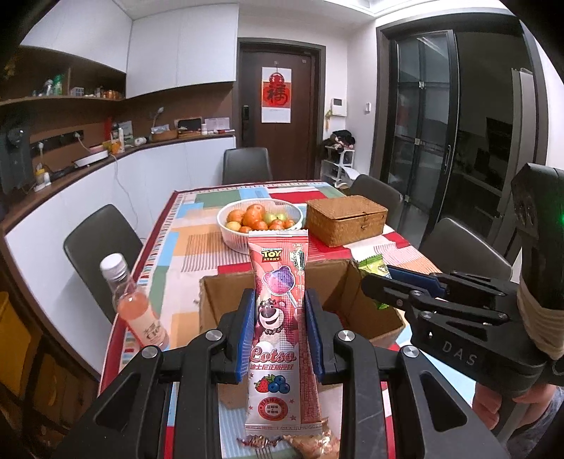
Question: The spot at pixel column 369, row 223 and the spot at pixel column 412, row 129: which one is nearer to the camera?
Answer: The spot at pixel column 369, row 223

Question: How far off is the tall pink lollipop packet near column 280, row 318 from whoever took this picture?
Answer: About 11 centimetres

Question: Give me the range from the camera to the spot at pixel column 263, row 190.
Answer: About 108 centimetres

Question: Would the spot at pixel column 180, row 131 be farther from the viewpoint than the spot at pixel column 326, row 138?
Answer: No

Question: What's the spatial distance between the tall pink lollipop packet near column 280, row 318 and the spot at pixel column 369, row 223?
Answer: About 62 centimetres

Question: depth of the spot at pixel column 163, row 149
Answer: About 161 centimetres

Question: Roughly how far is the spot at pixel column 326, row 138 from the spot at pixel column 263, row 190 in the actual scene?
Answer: About 159 centimetres

